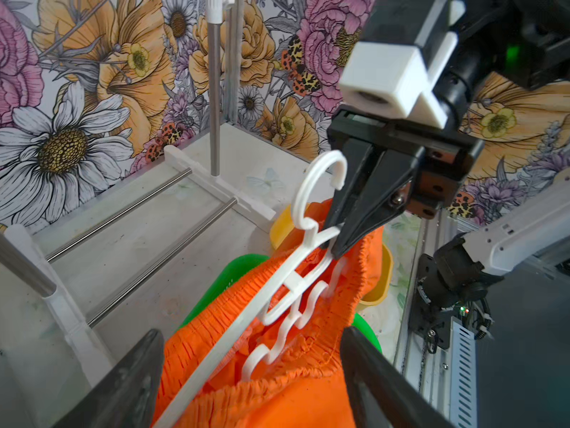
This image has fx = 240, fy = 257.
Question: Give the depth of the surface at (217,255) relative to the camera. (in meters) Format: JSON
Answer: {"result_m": 0.518}

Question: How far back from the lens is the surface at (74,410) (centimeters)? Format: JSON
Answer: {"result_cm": 5.5}

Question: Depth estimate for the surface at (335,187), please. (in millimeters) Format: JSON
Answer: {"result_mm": 150}

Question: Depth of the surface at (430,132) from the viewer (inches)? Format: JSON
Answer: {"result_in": 6.7}

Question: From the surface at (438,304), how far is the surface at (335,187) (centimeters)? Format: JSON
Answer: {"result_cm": 50.7}

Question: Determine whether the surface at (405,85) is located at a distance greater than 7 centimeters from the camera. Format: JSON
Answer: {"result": true}

